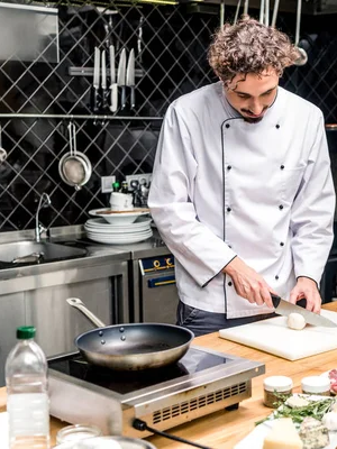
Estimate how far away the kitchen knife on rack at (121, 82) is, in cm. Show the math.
Opposite edges: (122, 48), (120, 107)
Real size ≈ 31.2 cm
Apparent size = √((122 − 120)² + (107 − 48)²) = 59 px
Focal length ≈ 800 px
Depth = focal length × real size ÷ apparent size = 800 × 31.2 ÷ 59 = 423.1 cm
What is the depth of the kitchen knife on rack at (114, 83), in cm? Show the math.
Opposite edges: (113, 46), (113, 112)
Real size ≈ 34.4 cm
Apparent size = 112 − 46 = 66 px
Depth = focal length × real size ÷ apparent size = 800 × 34.4 ÷ 66 = 417.0 cm
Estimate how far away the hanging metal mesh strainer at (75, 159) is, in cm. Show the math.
Opposite edges: (67, 126), (89, 180)
Real size ≈ 29.7 cm
Apparent size = √((89 − 67)² + (180 − 126)²) = 58 px
Depth = focal length × real size ÷ apparent size = 800 × 29.7 ÷ 58 = 409.7 cm
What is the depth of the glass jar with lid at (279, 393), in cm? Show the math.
Opposite edges: (275, 375), (275, 407)
Real size ≈ 7.0 cm
Apparent size = 407 − 375 = 32 px
Depth = focal length × real size ÷ apparent size = 800 × 7.0 ÷ 32 = 175.0 cm
